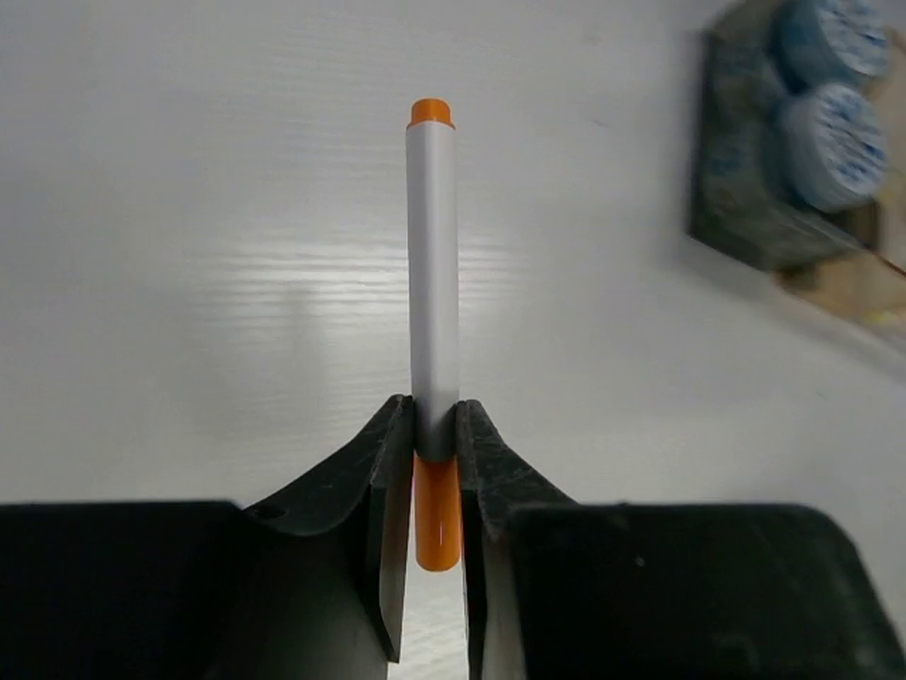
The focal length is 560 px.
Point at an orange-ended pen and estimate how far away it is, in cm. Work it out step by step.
Location: (432, 247)
Edges: (429, 99), (440, 569)
Size in the image = sqrt((440 - 429)^2 + (569 - 99)^2) = 470 px
Real size ≈ 12.2 cm
Distance = focal length * real size / size in the image = 560 * 12.2 / 470 = 14.5 cm
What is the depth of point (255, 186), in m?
0.219
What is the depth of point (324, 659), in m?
0.064
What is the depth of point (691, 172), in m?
0.334
